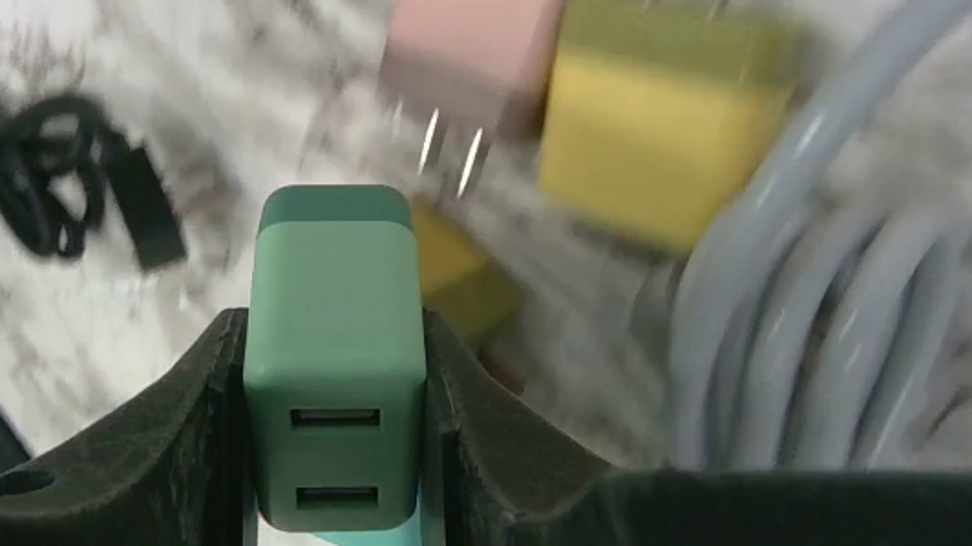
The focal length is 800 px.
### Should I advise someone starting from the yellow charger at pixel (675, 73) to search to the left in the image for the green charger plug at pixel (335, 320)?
Yes.

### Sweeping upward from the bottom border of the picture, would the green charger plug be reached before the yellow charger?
Yes.

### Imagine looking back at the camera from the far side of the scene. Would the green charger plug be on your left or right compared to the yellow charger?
Right.

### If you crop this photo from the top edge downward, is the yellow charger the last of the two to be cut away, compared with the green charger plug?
No.

